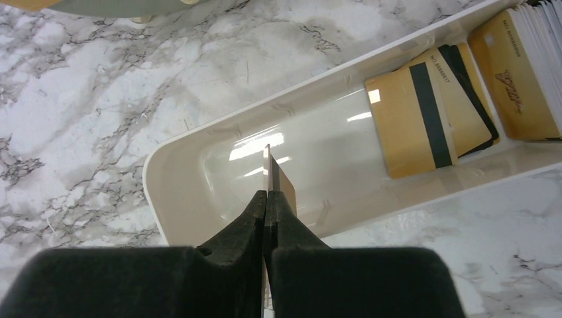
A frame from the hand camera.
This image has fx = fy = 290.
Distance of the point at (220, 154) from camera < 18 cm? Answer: Nope
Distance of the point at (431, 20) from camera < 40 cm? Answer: Yep
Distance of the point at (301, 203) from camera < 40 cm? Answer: Yep
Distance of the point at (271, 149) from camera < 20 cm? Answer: Nope
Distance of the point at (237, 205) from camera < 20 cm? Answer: Nope
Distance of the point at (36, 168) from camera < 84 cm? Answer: Yep
